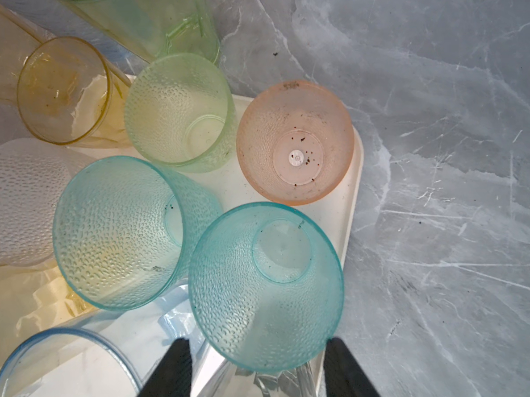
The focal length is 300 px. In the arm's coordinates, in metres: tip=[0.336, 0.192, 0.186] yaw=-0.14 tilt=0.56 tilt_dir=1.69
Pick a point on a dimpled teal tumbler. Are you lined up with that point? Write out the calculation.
Dimpled teal tumbler: at (265, 236)
Going straight down, the gripper lands at: (277, 298)
Offset right in the picture ≈ -0.006 m
Offset up in the picture ≈ 0.028 m
Picture right, in the arm's axes = (cos(yaw), sin(yaw)) = (cos(-0.14), sin(-0.14)) = (0.990, -0.140)
Picture up, in the arm's axes = (-sin(yaw), cos(yaw)) = (0.140, 0.990)
Move = offset right × picture right + offset up × picture up = -0.006 × (0.990, -0.140) + 0.028 × (0.140, 0.990) = (-0.002, 0.029) m
Target = tip + move = (0.336, 0.192) + (-0.002, 0.029) = (0.334, 0.221) m
Length of the move = √((-0.002)² + 0.029²) = 0.029 m
Lined up (within 0.02 m)? 0.029 ≥ 0.02, so no
